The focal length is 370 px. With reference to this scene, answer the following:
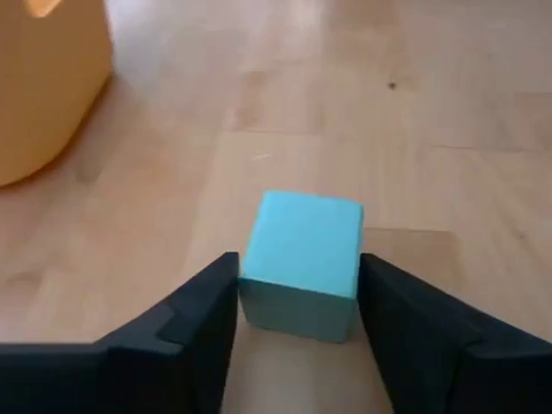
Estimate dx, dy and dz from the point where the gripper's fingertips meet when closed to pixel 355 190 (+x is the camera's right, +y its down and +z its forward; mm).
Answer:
(24, -27, 38)

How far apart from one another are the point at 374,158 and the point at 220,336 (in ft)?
0.351

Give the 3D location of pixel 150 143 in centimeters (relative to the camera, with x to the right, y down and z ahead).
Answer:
(-5.8, -2.9, 16.9)

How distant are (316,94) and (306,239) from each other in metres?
0.113

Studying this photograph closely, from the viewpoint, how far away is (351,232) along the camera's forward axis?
0.100 metres

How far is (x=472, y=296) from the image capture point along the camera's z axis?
11.8cm

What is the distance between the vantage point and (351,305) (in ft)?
0.299

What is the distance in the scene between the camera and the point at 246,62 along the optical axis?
0.213m

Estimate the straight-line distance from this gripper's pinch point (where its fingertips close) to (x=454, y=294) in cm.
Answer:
5.1

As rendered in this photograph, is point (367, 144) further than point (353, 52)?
No

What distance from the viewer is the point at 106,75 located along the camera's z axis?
0.645 feet

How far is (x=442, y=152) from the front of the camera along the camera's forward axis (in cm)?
16.0

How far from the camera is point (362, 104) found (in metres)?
0.184

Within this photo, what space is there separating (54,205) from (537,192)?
0.189 meters

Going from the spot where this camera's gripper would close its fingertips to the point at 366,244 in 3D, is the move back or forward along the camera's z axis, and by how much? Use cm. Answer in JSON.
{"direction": "forward", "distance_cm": 2.1}

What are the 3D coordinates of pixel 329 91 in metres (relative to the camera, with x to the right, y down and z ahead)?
(0.027, -0.059, 0.192)

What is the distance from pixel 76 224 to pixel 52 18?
0.079 metres

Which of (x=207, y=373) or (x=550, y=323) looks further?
(x=550, y=323)

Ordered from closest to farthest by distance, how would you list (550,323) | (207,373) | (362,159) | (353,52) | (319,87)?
(207,373), (550,323), (362,159), (319,87), (353,52)

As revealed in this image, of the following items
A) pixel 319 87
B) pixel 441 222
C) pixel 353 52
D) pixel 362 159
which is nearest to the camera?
pixel 441 222

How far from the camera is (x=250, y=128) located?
17.4 cm

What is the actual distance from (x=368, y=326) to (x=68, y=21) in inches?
6.44

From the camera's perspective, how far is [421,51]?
0.708 feet

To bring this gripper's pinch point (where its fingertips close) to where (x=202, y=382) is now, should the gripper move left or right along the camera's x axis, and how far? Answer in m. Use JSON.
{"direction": "left", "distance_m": 0.021}

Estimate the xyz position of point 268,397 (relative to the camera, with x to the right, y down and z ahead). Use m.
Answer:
(-0.002, 0.051, 0.100)

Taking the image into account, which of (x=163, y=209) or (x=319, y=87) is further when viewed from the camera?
(x=319, y=87)

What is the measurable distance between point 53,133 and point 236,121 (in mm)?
79
